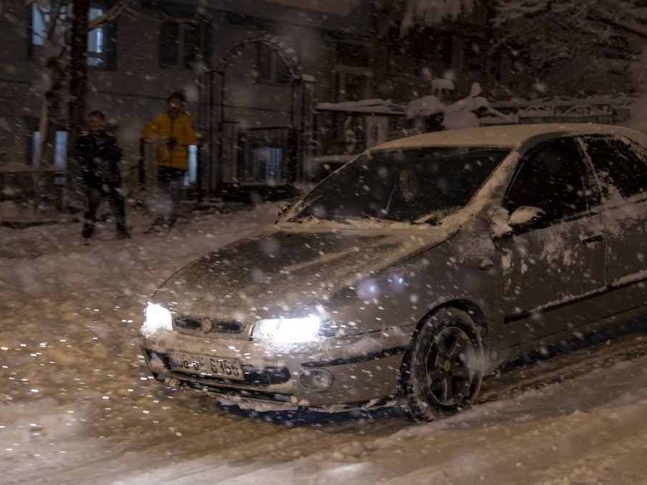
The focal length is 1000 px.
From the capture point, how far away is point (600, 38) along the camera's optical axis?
80.3ft

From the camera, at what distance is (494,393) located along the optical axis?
6067mm

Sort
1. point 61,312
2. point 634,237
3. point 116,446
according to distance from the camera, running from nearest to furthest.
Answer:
1. point 116,446
2. point 634,237
3. point 61,312

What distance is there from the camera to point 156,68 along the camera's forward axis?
22.4 m

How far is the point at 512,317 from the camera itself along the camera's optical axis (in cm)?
584

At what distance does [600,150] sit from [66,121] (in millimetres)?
14698

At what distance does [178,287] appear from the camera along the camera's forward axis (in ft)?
19.0

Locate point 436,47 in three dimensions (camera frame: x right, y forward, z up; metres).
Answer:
(3.29, 29.18, 5.70)

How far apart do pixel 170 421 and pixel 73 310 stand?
293cm

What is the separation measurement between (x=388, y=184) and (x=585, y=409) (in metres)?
1.99

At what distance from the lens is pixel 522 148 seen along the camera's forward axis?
6.32 meters

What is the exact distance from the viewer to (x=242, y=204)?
657 inches

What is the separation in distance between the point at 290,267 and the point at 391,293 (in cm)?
64

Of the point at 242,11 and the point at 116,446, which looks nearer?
the point at 116,446

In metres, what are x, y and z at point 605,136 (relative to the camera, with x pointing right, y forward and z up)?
(2.01, 7.05, 0.76)

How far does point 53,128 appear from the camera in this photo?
674 inches

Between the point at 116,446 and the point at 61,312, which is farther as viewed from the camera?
the point at 61,312

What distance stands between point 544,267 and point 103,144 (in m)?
7.77

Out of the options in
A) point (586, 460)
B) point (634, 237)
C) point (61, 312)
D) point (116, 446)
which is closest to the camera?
point (586, 460)

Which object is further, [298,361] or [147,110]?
[147,110]

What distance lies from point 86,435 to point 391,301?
1820 mm

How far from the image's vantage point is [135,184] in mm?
18612

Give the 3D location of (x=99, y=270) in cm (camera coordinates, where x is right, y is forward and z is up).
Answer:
(-224, 1015, -28)
